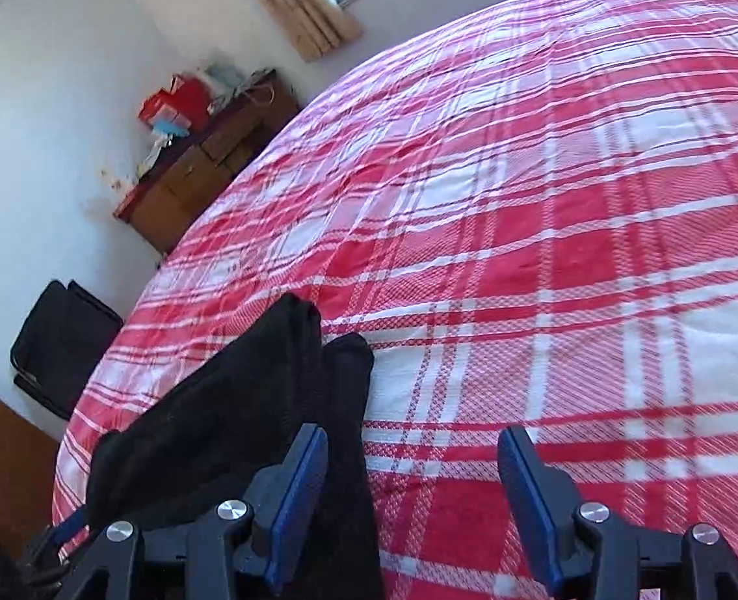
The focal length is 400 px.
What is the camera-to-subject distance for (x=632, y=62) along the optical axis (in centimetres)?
24.9

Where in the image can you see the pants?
(250, 433)

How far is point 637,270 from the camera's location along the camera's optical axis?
139 mm

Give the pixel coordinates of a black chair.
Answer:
(62, 348)

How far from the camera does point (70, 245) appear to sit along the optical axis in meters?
1.720

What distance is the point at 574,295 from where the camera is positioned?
0.502 ft

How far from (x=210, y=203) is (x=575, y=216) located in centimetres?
188.8

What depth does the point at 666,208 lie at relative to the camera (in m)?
0.147

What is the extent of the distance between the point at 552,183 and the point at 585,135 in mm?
55

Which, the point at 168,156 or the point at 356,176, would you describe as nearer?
the point at 356,176

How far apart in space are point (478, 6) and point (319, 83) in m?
1.059

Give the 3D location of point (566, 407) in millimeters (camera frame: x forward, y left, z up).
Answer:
(125, -69, -37)

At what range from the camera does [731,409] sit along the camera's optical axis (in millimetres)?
82

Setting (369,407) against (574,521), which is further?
(369,407)

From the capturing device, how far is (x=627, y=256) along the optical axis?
14.6 centimetres

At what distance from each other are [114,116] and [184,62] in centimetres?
69.2

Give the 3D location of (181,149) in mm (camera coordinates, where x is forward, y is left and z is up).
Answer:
(1714, 926, 742)

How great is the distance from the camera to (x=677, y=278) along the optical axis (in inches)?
4.87

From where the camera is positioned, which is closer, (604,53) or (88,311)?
(604,53)
